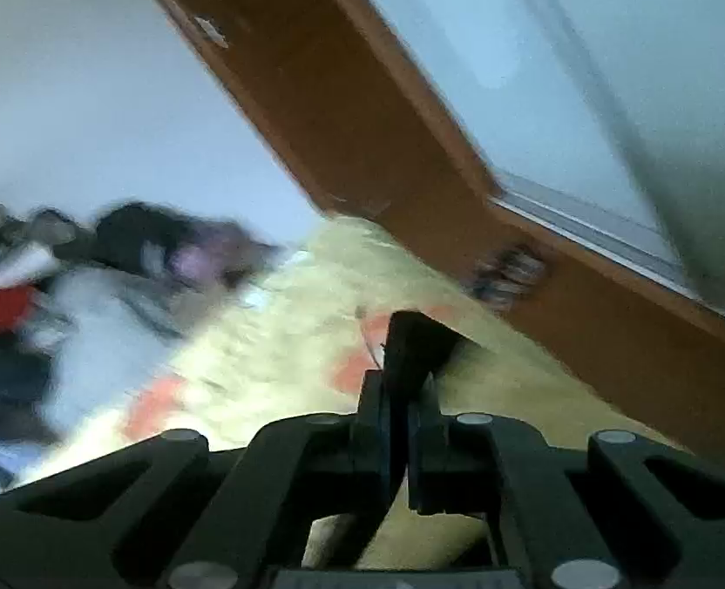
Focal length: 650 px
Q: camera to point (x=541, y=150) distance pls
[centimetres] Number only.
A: 109.5
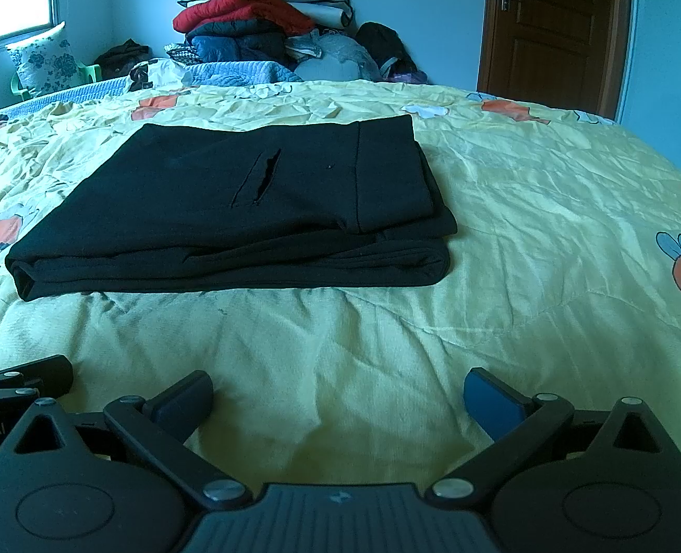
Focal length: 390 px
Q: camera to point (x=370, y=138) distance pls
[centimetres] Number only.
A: 25.4
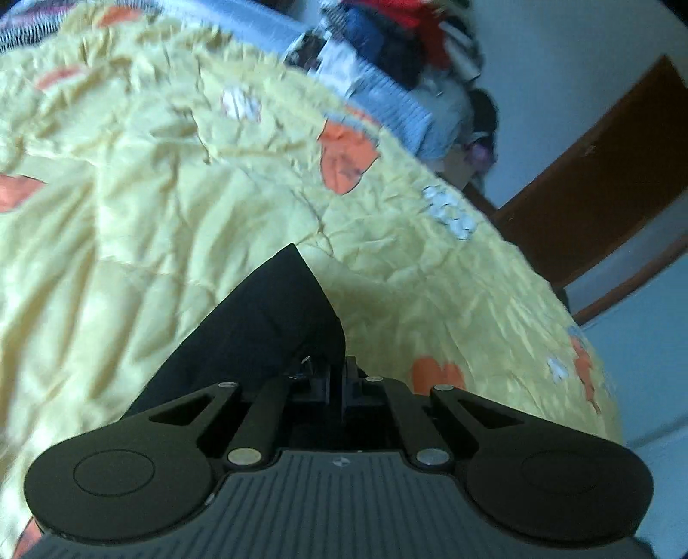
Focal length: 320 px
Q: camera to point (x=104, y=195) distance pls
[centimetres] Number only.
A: 17.9
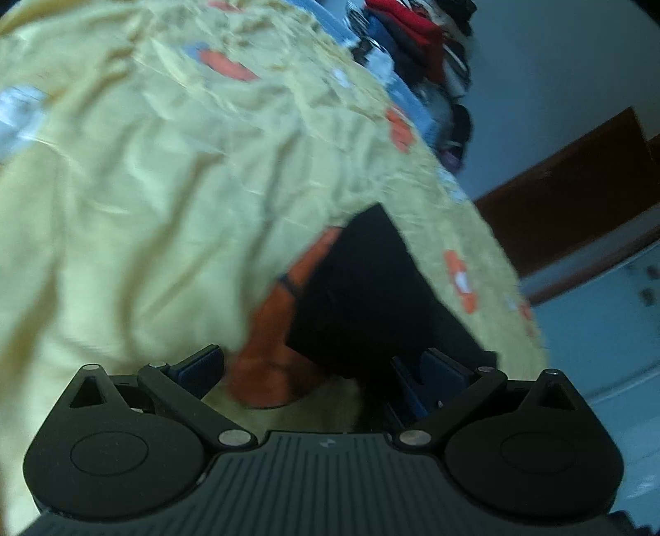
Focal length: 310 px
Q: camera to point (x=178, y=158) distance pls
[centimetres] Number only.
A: 16.2
